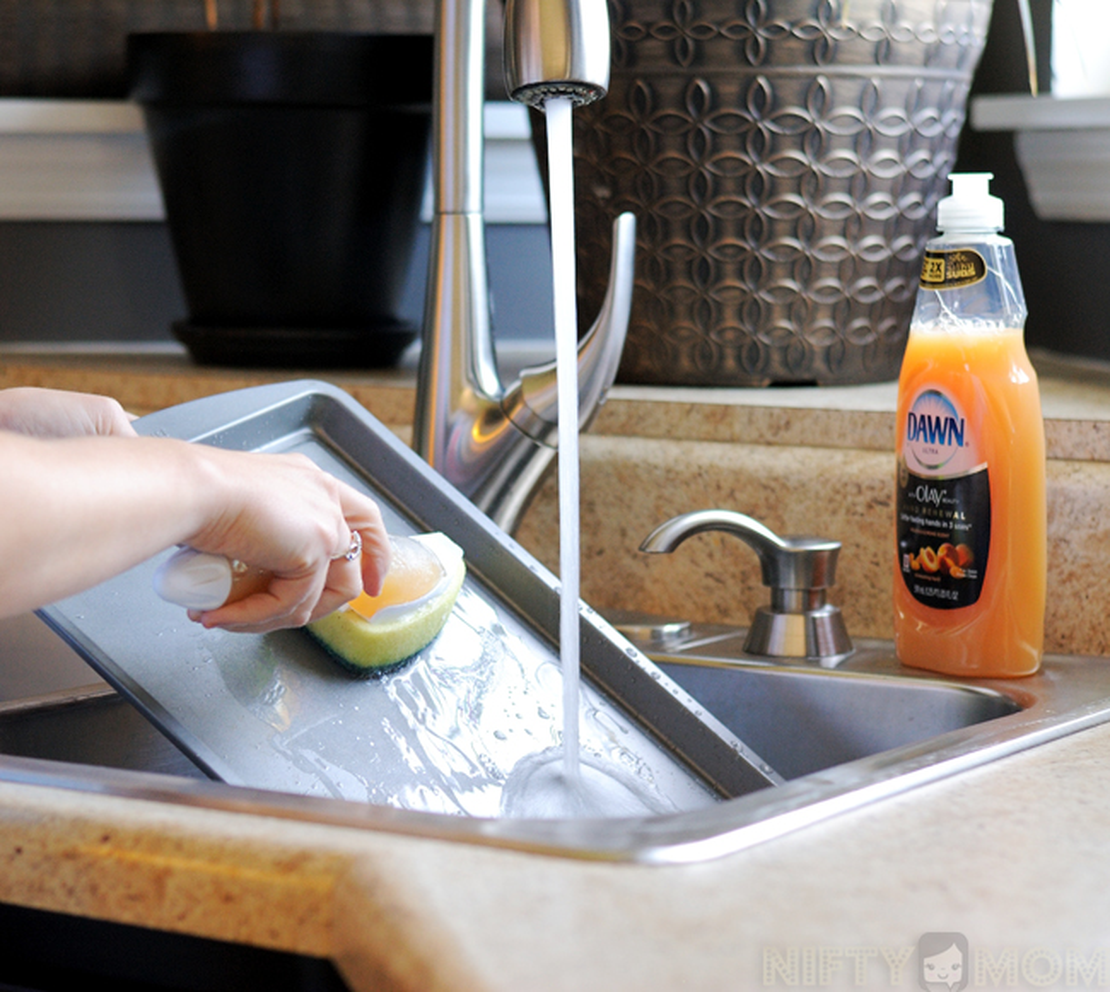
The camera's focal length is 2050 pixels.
Prompt: Work out whether the black flower pot at (289, 186) or the soap bottle cap at (970, 204) is the more distant one.
Response: the black flower pot

Prompt: Along the viewing direction, how far away is the green sponge at (395, 627)? A rough figure will do.
Response: 0.89 m

Prompt: depth from camera for the metal baking pan at (414, 704)
A rough figure will do.
Response: 0.89 m

Prompt: I need to know which is nearer the camera, the surface at (1088, 26) or the dawn dish soap bottle at (970, 458).
Response: the dawn dish soap bottle at (970, 458)

